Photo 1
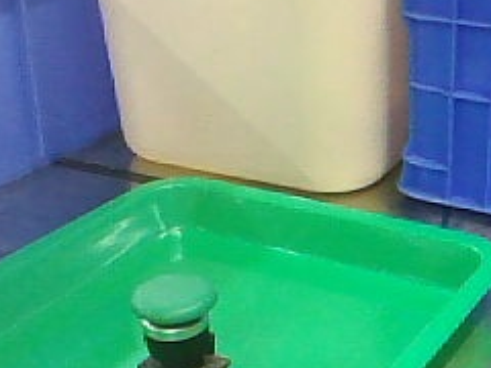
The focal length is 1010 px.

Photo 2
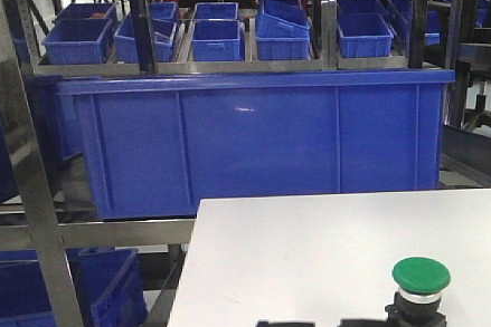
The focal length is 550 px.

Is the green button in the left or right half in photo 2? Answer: Right
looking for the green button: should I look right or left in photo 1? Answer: Left
